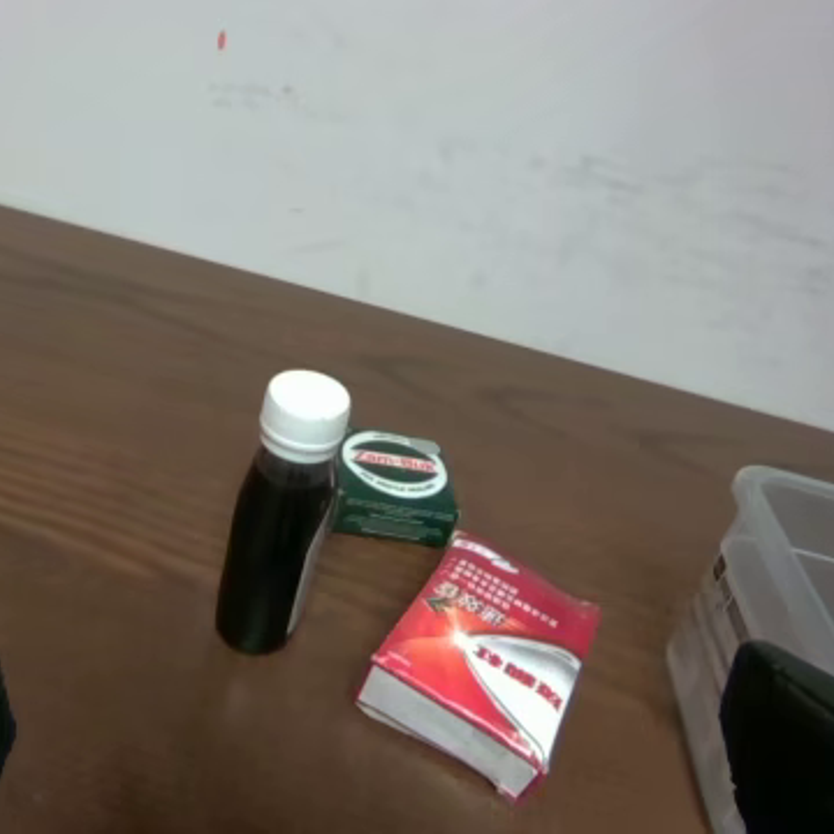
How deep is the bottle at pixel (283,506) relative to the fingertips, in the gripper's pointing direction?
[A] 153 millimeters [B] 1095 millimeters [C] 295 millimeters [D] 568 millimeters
[A]
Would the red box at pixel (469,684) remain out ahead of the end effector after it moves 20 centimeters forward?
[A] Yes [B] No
[B]
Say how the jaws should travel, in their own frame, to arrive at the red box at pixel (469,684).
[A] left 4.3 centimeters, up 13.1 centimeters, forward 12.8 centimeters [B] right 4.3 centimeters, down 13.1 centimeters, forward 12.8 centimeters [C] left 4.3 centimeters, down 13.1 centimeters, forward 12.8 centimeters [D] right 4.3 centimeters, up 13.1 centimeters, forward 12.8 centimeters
[B]
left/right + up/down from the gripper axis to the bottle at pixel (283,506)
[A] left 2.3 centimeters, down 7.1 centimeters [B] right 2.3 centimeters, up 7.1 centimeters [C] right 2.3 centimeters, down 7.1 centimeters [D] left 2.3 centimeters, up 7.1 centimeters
[A]
